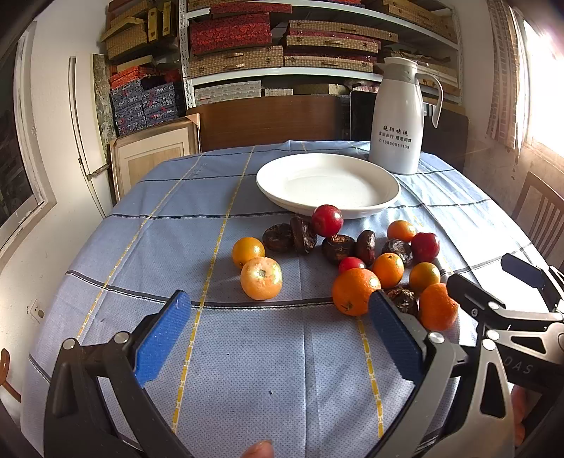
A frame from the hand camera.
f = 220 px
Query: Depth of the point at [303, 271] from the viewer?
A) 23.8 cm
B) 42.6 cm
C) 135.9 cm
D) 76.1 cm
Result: A) 23.8 cm
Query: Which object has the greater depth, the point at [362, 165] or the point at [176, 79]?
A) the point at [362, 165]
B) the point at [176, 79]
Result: B) the point at [176, 79]
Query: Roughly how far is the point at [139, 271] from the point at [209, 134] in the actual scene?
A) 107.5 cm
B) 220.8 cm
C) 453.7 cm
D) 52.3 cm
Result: A) 107.5 cm
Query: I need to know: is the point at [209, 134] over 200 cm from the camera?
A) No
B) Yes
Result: A) No
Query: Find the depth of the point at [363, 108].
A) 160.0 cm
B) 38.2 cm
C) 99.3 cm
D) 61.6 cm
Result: C) 99.3 cm
